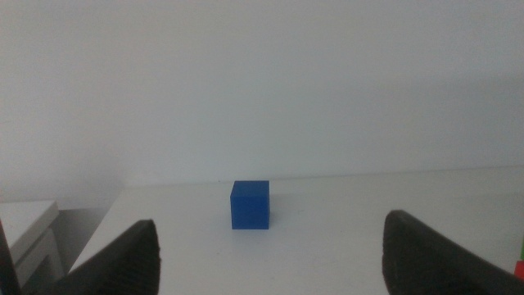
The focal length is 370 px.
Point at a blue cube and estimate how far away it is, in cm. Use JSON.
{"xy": [250, 192], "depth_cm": 50.8}
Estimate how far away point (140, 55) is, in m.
0.592
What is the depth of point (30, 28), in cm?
57.3
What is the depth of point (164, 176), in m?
0.665
